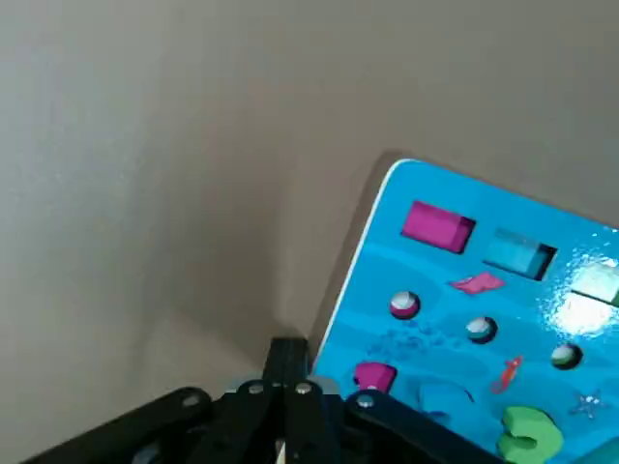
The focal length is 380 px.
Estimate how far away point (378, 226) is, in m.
0.138
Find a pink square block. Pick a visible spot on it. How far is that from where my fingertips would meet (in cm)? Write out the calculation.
Where the fingertips would meet: pixel (291, 359), depth ≈ 15.6 cm
Pink square block: pixel (430, 224), depth ≈ 14.1 cm
Ahead = object depth − fingertip depth = 14.1 − 15.6 = -1.5 cm
Right of the fingertips ≈ 5.3 cm
Down from the fingertips ≈ -5.5 cm
Distance = √(ahead² + right² + down²) = √((-1.5)² + 5.3² + (-5.5)²) = 7.8 cm
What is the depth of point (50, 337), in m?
0.162
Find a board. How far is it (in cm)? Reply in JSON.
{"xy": [478, 289], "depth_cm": 14.4}
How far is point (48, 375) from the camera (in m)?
0.167
